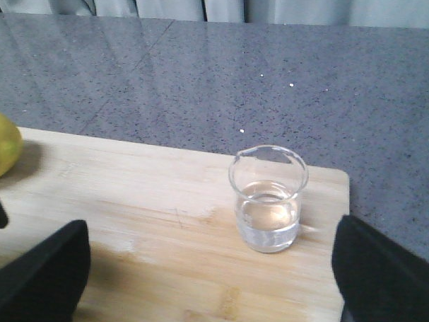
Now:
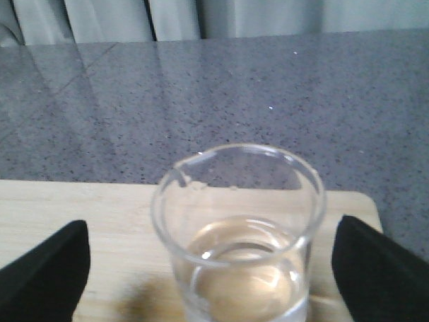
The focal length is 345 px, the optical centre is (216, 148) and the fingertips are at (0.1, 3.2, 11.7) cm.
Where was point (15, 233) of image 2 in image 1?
[135, 175]
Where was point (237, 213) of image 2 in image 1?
[266, 177]
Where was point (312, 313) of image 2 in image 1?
[300, 231]
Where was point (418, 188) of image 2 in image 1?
[384, 169]
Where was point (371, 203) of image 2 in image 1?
[347, 177]
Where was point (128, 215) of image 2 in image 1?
[199, 171]
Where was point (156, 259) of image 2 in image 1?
[217, 197]
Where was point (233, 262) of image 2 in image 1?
[263, 202]
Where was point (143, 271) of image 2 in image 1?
[211, 203]
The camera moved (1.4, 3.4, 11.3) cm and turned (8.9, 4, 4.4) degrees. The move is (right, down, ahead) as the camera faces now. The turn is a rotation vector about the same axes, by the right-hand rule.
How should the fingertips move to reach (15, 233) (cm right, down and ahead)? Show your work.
Match in image 1: (135, 175)
Lens distortion: small
Without the rotation = (135, 175) rotated by (-8.9, -4, -4.4) degrees = (111, 239)
Shift in x = 111 − 15 = 96 px
Pixels from centre = 111 − 216 = -105 px
Depth = (focal length × move right − pixels from centre × move ahead) ÷ shift = (345 × 1.4 − (-105) × 11.3) ÷ 96 = (483 − (-1186.5)) ÷ 96 = 1669.5 ÷ 96 = 17.4 cm
Right of the camera ≈ -10.0 cm
Down from the camera ≈ 4.2 cm
Offset = (right, down, depth) − fingertips = (-10.0, 4.2, 17.4) − (0.1, 3.2, 11.7) = (-10.1, 1.0, 5.7) cm
Would the fingertips close on that exact spot? no
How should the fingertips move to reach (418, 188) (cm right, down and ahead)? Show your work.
Match in image 1: (384, 169)
Lens distortion: small
Without the rotation = (384, 169) rotated by (-8.9, -4, -4.4) degrees = (361, 210)
Shift in x = 361 − 418 = -57 px
Pixels from centre = 361 − 216 = 145 px
Depth = (focal length × move right − pixels from centre × move ahead) ÷ shift = (345 × 1.4 − 145 × 11.3) ÷ (-57) = (483 − 1638.5) ÷ (-57) = -1155.5 ÷ (-57) = 20.3 cm
Right of the camera ≈ 11.7 cm
Down from the camera ≈ 2.3 cm
Offset = (right, down, depth) − fingertips = (11.7, 2.3, 20.3) − (0.1, 3.2, 11.7) = (11.6, -0.9, 8.6) cm
Would the fingertips close on that exact spot? no
